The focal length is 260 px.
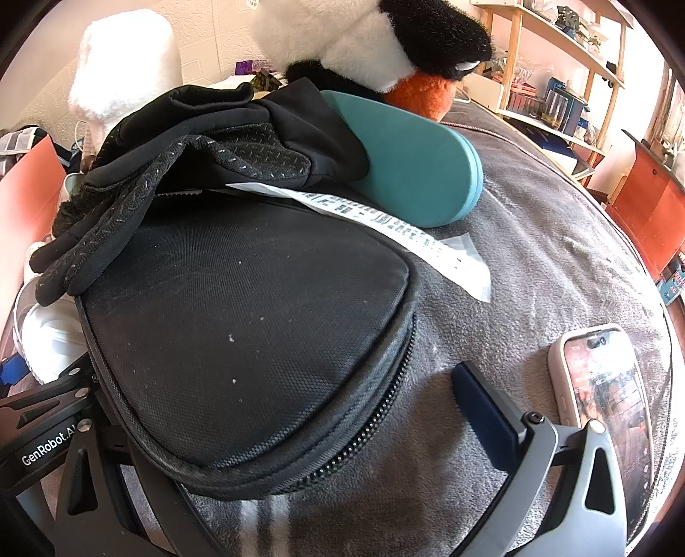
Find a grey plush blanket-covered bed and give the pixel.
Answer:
(535, 240)

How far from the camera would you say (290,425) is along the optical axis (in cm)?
4.9

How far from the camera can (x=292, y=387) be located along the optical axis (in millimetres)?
54

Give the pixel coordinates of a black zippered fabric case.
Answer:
(240, 343)

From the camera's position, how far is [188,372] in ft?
0.171

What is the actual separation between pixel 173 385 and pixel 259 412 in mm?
22

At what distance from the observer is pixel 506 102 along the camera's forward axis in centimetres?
38.8

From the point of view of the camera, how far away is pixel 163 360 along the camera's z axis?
5.3cm

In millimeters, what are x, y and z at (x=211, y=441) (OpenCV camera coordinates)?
(-27, 32, 43)

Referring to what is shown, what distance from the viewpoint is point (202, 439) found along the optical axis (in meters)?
0.043

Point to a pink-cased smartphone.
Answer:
(600, 386)

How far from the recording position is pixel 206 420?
0.150 ft

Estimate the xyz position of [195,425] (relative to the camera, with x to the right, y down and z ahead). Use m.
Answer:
(-0.031, 0.030, 0.044)

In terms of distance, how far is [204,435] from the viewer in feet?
0.142
